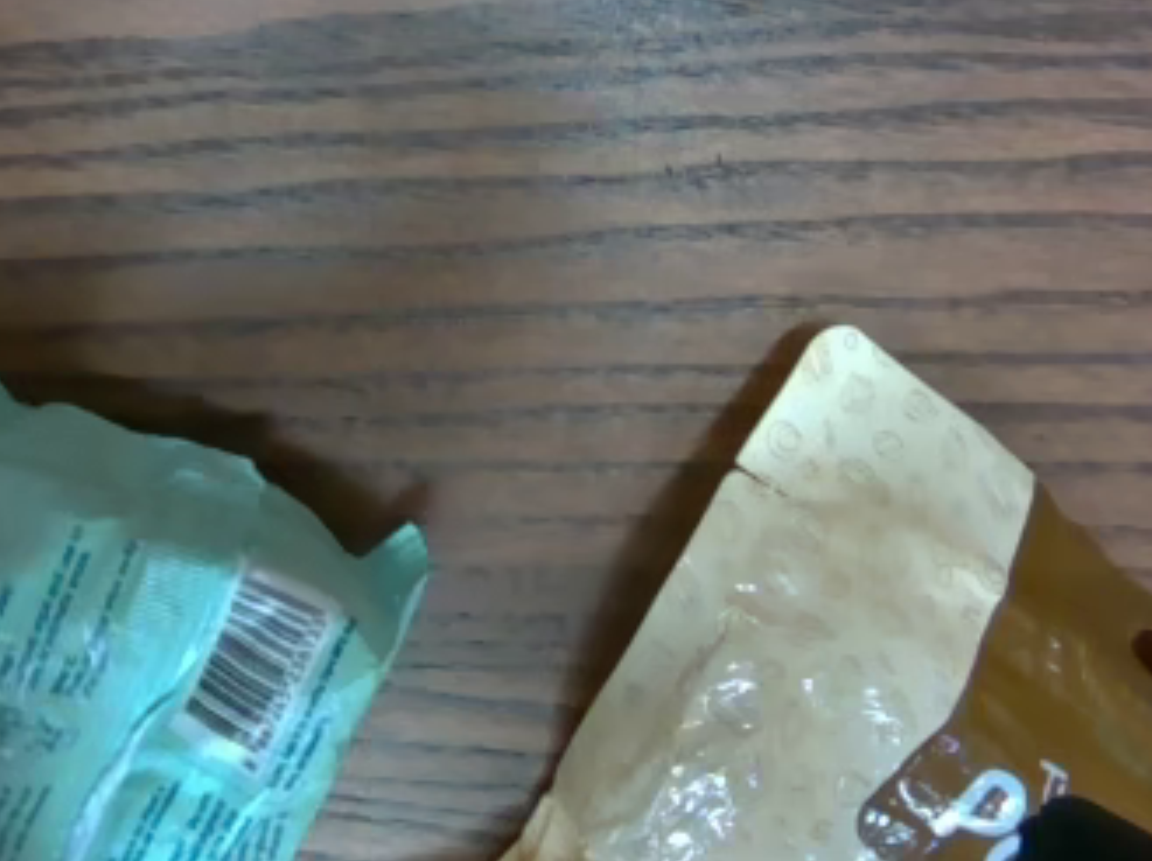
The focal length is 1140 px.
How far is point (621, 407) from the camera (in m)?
0.178
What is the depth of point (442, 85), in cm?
16.6
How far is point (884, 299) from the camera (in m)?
0.175
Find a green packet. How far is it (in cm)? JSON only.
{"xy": [138, 635], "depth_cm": 16.2}
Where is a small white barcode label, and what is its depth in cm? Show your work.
Pixel: (278, 631)
Endpoints: (219, 740), (296, 587)
Span in the image = sqrt((296 - 219)**2 + (740 - 587)**2) = 171 px
Actual span ~ 2.6 cm
Depth = focal length * actual span / span in the image = 1140 * 2.6 / 171 = 17.3 cm
